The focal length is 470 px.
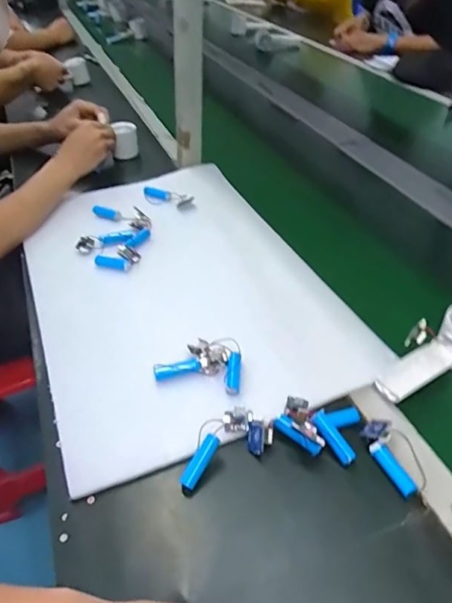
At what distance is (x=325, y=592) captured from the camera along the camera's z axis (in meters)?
0.367

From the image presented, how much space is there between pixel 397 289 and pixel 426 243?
12.8 cm

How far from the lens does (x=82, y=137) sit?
0.824 meters

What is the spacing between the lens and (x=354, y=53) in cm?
162.9

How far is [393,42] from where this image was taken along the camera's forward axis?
1605mm

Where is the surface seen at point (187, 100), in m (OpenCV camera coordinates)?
(-0.068, -0.353, 0.822)

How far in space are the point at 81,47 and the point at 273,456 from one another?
5.767 ft

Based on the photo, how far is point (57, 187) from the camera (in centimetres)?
79.9

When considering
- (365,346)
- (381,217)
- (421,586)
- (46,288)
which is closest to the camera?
(421,586)

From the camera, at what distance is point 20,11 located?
7.652ft

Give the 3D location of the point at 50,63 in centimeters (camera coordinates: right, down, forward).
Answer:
(-51.2, -69.4, 136.1)

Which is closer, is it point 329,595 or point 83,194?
point 329,595

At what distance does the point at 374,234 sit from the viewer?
109.6 cm

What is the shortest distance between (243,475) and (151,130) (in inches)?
34.40

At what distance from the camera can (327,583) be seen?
1.219 ft

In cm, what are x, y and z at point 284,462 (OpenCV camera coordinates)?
(5.4, 15.0, 43.9)

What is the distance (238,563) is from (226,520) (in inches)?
1.37

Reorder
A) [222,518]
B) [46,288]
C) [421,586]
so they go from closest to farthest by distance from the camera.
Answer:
[421,586]
[222,518]
[46,288]

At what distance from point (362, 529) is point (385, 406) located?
12.4 cm

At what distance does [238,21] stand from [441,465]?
1.974 metres

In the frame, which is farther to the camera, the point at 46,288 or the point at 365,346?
the point at 365,346

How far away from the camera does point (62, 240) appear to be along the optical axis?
2.295 ft

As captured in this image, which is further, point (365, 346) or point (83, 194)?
point (83, 194)
